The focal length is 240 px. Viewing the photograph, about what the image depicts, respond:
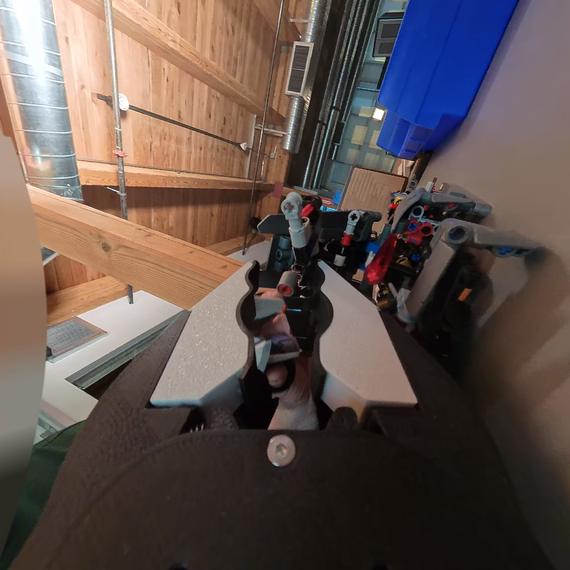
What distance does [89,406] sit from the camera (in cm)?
158.4

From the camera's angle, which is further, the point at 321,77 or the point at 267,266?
the point at 321,77

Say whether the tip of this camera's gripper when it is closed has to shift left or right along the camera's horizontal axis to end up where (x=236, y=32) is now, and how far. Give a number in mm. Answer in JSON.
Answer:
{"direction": "left", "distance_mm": 683}

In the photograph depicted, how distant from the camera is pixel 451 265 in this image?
95mm

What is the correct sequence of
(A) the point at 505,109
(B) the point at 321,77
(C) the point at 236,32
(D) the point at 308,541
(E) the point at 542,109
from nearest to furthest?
(D) the point at 308,541, (E) the point at 542,109, (A) the point at 505,109, (C) the point at 236,32, (B) the point at 321,77

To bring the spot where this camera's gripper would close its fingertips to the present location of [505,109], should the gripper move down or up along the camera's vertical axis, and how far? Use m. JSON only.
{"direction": "up", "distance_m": 0.112}

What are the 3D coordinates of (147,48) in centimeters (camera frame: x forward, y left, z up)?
(237.9, 136.6, 235.3)

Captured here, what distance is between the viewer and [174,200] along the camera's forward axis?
337.2 centimetres

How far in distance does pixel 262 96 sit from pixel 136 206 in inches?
128.20

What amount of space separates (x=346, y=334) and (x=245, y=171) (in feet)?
17.313

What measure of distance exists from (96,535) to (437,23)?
43.5cm

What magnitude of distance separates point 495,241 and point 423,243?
0.071 metres

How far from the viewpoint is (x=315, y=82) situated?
4.870 metres

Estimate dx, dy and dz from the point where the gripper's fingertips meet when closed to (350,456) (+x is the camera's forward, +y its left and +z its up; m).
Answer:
(-0.104, -0.013, -0.050)

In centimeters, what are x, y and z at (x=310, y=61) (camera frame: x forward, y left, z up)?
(381.0, -40.4, 355.9)

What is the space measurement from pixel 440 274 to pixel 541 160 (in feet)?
0.265

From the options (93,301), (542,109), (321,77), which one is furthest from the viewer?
(321,77)

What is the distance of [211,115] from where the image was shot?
11.332 feet

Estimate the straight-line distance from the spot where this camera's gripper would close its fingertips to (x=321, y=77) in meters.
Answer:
6.472

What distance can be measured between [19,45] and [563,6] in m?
2.042

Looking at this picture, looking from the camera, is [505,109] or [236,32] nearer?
[505,109]

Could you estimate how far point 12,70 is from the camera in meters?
1.198

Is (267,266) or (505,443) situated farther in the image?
(267,266)

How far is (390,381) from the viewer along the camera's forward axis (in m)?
0.068

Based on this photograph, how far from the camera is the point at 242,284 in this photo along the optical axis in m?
0.108

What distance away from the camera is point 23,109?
4.154ft

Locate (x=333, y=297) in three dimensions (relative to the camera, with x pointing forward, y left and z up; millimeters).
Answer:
(100, -20, -5)
